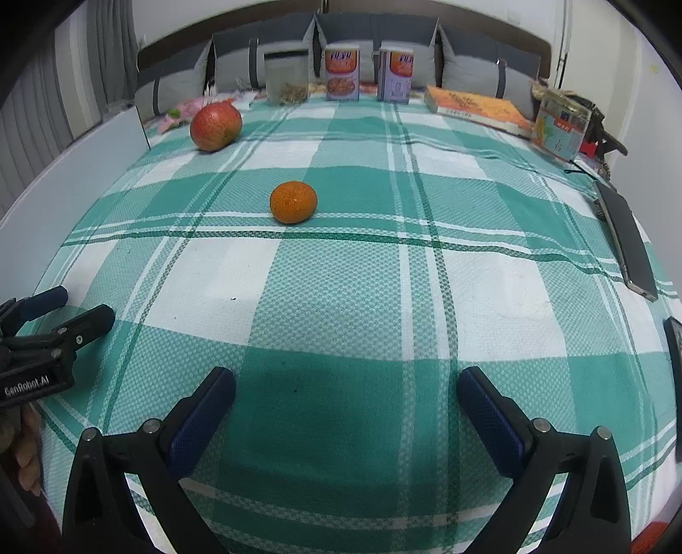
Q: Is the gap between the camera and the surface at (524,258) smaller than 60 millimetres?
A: No.
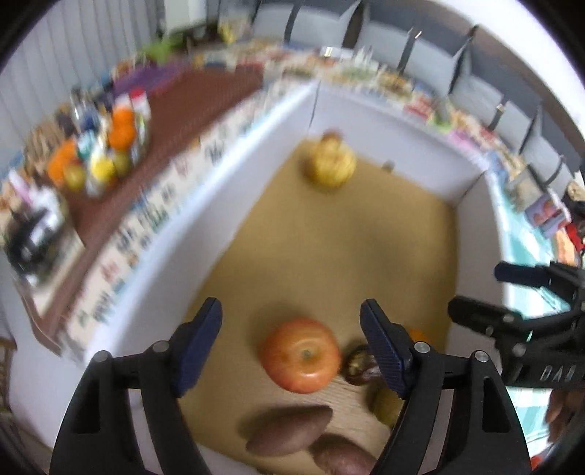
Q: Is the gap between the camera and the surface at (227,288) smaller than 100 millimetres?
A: No.
